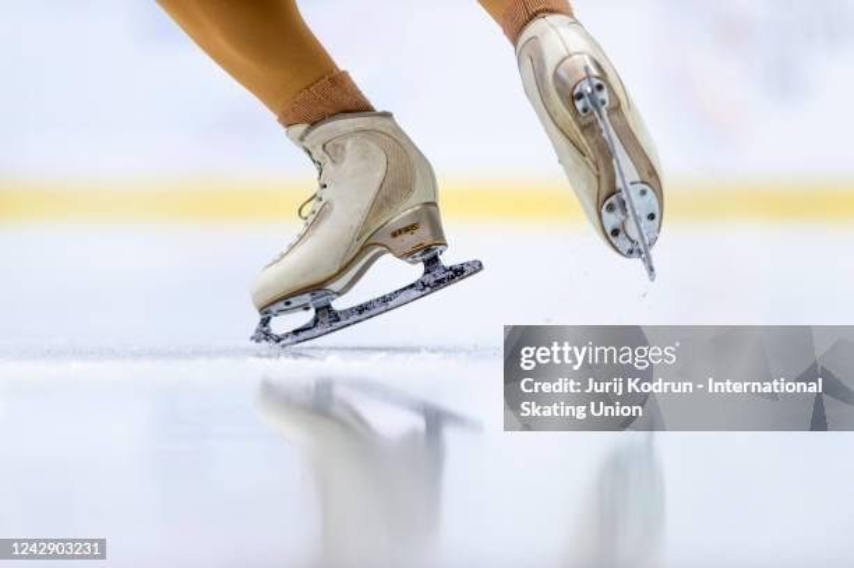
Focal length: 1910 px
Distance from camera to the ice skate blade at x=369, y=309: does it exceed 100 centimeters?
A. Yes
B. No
A
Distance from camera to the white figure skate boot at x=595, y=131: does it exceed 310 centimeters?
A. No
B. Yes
A
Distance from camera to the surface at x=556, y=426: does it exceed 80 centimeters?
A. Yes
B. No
A
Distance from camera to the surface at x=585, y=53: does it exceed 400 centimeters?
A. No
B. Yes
A
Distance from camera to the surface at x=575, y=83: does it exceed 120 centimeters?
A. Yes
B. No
A
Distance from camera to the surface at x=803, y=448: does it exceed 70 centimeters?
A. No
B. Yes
B
